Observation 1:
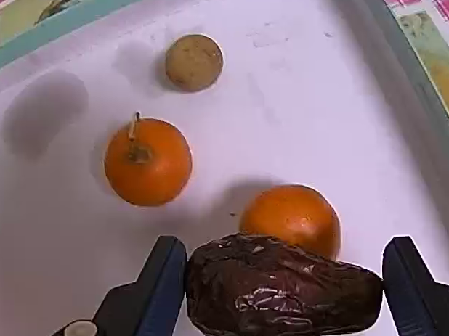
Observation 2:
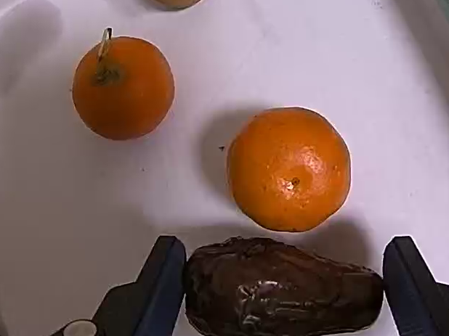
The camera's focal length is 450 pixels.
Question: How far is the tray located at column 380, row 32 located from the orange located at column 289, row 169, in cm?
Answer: around 6.9 centimetres

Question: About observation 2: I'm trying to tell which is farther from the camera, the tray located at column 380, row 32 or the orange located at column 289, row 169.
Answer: the tray

